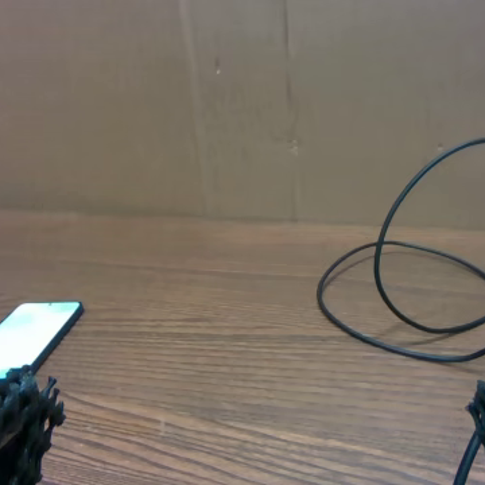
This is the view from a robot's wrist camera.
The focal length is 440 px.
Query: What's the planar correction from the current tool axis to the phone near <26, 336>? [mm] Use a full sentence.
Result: The alignment correction needed for the phone near <26, 336> in gripper coordinates is 243 millimetres left and 190 millimetres down.
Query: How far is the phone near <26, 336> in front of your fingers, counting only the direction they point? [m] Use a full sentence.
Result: The gripper's remaining advance to be level with the phone near <26, 336> is 0.274 metres.
